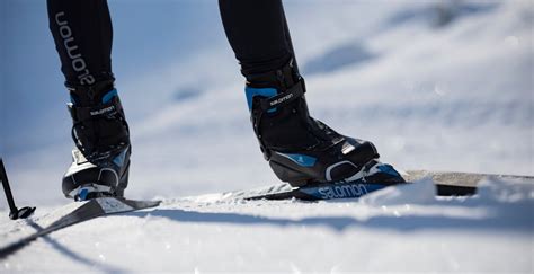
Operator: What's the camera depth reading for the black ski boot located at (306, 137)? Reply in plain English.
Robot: Roughly 1.52 meters from the viewpoint.
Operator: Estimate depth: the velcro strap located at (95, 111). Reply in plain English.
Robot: The velcro strap located at (95, 111) sits about 1.61 meters away.
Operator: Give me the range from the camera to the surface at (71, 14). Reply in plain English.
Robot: About 1.60 meters from the camera.
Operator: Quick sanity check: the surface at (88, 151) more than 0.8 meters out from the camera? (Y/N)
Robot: Y.
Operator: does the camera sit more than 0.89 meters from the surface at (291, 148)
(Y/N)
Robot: Y.
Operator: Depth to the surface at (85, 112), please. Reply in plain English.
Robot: Estimated at 1.61 meters.
